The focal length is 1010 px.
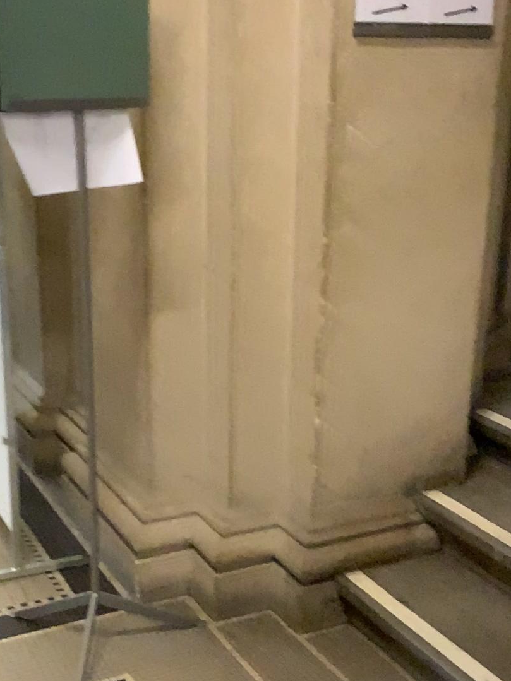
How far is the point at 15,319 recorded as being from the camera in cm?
281

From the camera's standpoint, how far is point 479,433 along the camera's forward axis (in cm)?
315

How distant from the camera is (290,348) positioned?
2839mm

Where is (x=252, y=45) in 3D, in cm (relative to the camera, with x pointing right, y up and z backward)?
(-1, 76, -263)

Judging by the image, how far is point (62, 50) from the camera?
226 centimetres

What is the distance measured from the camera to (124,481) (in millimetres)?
2974

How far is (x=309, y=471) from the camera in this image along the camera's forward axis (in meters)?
2.90

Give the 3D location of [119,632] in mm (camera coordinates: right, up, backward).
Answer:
(-375, -806, -2757)

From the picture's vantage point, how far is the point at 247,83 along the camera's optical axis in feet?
8.70

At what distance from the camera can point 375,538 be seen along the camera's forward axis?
2906mm

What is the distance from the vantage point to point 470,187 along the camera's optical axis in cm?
281

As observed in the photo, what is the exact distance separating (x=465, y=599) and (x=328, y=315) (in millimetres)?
836

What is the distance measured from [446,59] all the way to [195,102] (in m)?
0.66

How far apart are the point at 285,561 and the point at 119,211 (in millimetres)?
1081

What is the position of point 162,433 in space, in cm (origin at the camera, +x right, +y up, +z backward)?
(-27, -27, -291)
